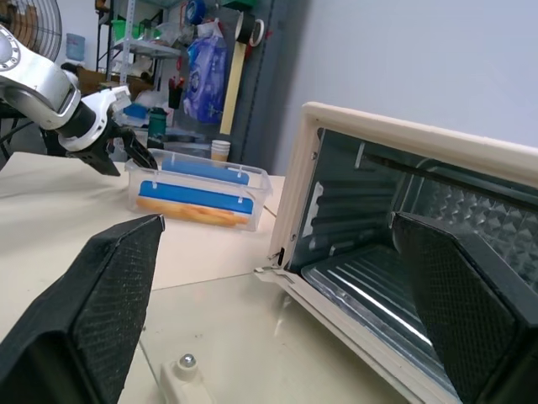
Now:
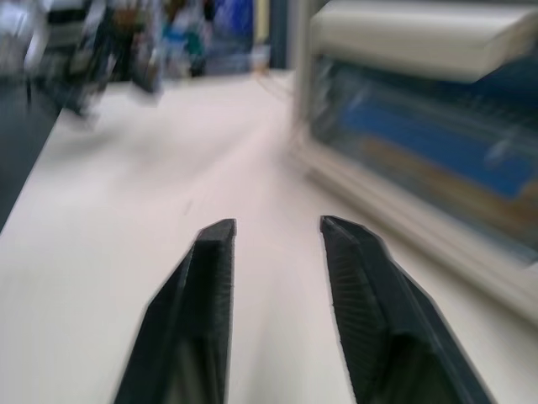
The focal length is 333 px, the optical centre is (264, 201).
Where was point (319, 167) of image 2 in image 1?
[299, 296]
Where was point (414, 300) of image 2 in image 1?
on the gripper
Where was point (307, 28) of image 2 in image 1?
[301, 151]
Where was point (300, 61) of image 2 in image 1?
[289, 182]
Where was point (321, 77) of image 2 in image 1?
[307, 199]
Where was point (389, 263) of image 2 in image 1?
on the gripper
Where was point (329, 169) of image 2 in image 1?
[312, 301]
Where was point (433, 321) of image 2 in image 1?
on the gripper
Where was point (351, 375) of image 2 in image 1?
on the gripper
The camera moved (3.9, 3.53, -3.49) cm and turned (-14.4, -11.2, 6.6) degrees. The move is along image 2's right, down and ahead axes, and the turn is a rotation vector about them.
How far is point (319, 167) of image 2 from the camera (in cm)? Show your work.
Same point in image 1: (299, 296)
Lens distortion: small
With the camera's turn undone = (299, 296) rotated by (14.4, 11.2, -6.6) degrees = (371, 203)
Parallax in x = 371 − 319 = 52 px
Pixels from centre = 371 − 264 = 107 px
Depth = (focal length × move right − pixels from centre × move ahead) / parallax = (333 × 3.9 − 107 × (-3.49)) / 52 = (1298.7 − (-373.43)) / 52 = 1672.13 / 52 = 32.2 cm
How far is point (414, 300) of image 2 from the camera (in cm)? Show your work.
Same point in image 1: it moves with the camera, so can't triangulate
Estimated depth ≈ 6.1 cm
